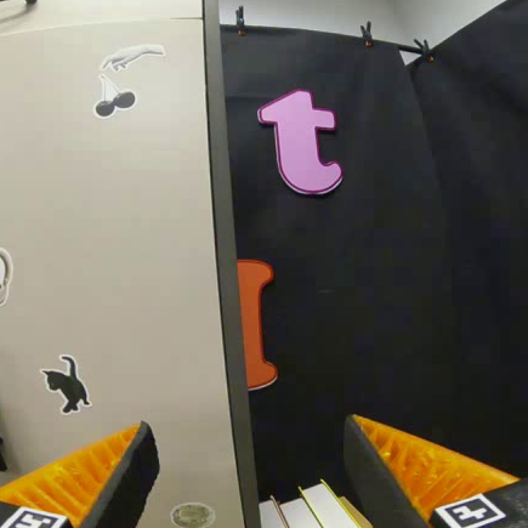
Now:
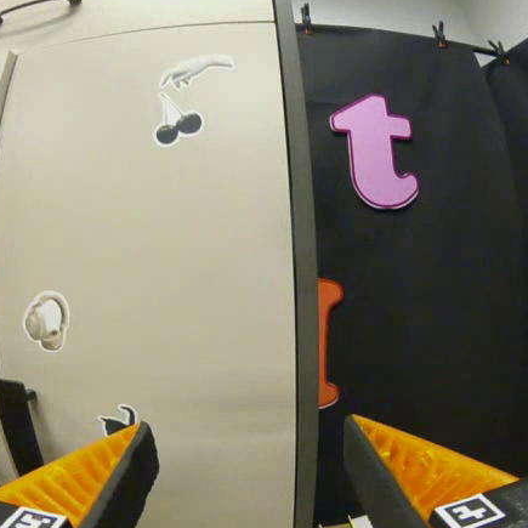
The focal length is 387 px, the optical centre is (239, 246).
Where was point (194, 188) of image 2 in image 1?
[127, 156]
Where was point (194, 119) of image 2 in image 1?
[129, 96]
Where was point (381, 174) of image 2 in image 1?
[306, 162]
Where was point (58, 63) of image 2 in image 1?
[12, 53]
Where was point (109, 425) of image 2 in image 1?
[51, 377]
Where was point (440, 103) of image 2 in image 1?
[363, 97]
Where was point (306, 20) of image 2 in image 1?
[239, 21]
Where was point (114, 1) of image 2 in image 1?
[64, 1]
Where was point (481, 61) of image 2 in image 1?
[406, 58]
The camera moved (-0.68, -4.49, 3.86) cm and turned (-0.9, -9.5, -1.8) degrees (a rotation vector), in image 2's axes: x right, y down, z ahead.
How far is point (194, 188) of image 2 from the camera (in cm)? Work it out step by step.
In image 1: (127, 156)
Lens distortion: too large to triangulate
Depth by eye ≈ 27.9 cm
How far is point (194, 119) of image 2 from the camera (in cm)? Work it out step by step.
In image 1: (129, 96)
Lens distortion: too large to triangulate
Depth by eye ≈ 28.5 cm
